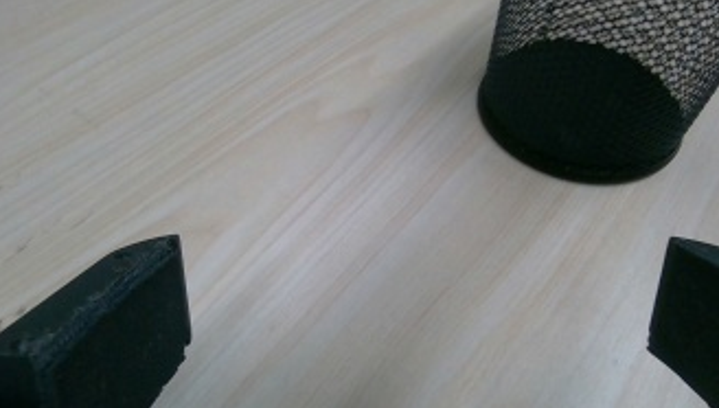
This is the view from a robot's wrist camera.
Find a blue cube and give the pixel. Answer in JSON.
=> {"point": null}
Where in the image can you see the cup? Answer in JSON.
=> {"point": [614, 60]}
